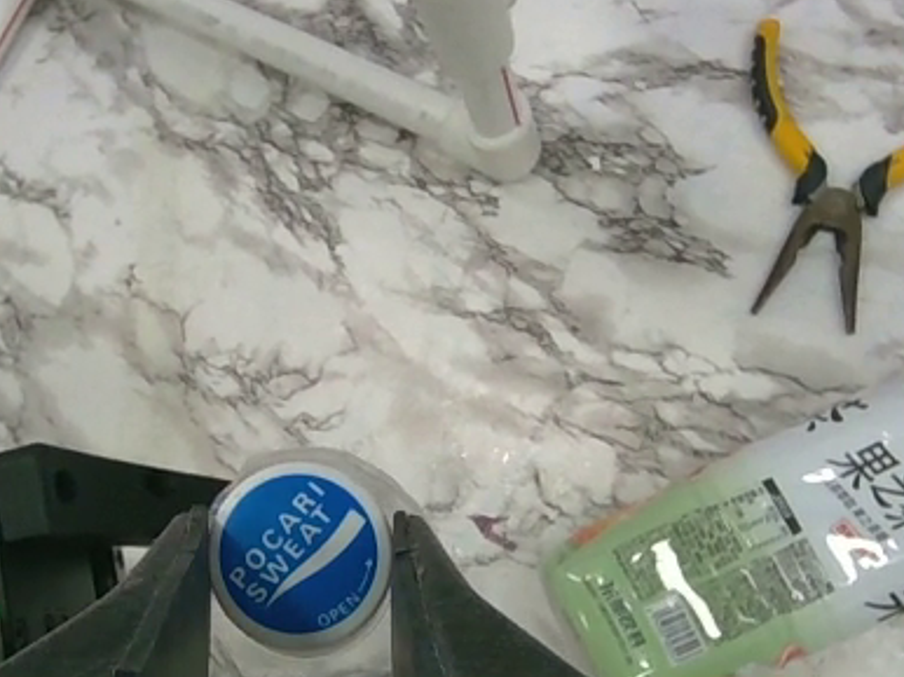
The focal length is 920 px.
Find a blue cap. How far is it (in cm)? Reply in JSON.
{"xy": [300, 539], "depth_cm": 14.2}
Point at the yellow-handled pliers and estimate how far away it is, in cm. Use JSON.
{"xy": [837, 212], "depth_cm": 42.7}
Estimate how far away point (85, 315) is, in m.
0.571
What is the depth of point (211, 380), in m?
0.533
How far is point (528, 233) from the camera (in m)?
0.486
